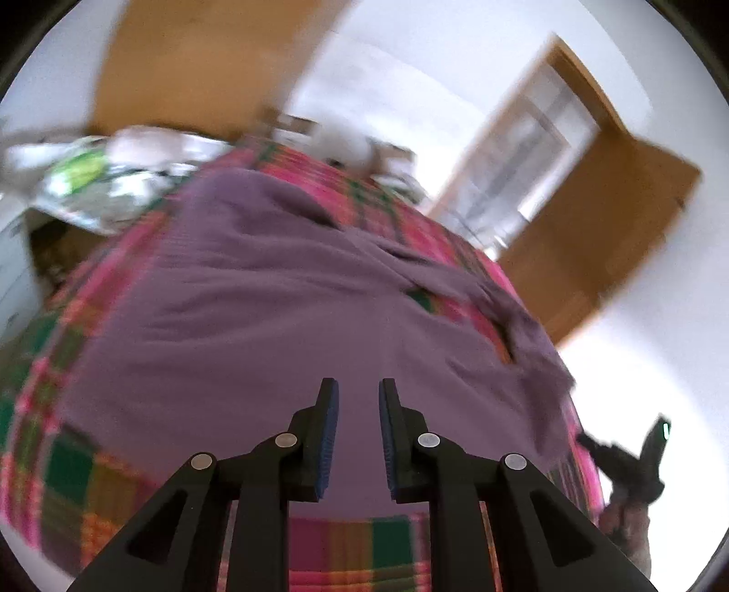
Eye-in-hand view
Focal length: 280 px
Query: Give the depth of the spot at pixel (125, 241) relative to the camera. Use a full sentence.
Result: The spot at pixel (125, 241) lies at roughly 18.6cm from the camera.
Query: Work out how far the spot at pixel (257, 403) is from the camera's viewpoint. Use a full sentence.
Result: The estimated depth of the spot at pixel (257, 403) from the camera is 16.9cm.
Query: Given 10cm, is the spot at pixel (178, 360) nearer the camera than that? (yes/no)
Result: no
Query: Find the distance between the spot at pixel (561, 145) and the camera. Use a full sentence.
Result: Along the camera's viewing axis, the spot at pixel (561, 145) is 142.2cm out.
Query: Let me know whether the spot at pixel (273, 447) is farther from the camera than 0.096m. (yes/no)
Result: no
